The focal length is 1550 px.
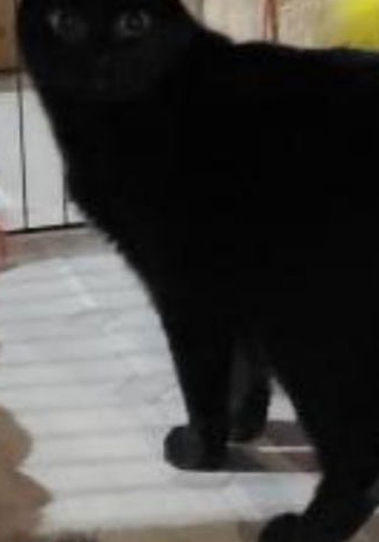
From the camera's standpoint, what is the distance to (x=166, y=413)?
1.50m

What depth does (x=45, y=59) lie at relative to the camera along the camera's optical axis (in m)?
1.29

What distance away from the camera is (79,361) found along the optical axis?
1613 mm

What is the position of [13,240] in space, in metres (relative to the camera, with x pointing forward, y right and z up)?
(1.97, -0.22, 0.04)

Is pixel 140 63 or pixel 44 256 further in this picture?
pixel 44 256

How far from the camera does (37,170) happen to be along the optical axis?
223cm

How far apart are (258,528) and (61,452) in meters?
0.23

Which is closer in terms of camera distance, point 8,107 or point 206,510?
point 206,510

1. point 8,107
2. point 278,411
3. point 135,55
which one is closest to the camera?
point 135,55

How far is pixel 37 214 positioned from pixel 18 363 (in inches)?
18.7

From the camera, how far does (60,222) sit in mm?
2025

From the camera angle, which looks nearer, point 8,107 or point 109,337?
point 109,337

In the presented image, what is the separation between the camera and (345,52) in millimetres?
1254

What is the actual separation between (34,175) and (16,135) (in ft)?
0.60

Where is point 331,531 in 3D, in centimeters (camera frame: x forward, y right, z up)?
(121, 11, -20)

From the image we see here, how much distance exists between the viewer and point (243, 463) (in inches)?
54.7

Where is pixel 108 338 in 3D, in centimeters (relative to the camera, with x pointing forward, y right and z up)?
(167, -9, -7)

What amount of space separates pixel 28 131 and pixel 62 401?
95 centimetres

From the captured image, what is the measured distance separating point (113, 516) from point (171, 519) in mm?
48

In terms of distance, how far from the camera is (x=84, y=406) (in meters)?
1.51

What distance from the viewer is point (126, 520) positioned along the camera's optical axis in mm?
1297

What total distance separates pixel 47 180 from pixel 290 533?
3.41 ft

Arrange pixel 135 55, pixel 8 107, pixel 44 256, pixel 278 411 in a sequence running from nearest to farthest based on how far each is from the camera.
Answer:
1. pixel 135 55
2. pixel 278 411
3. pixel 44 256
4. pixel 8 107
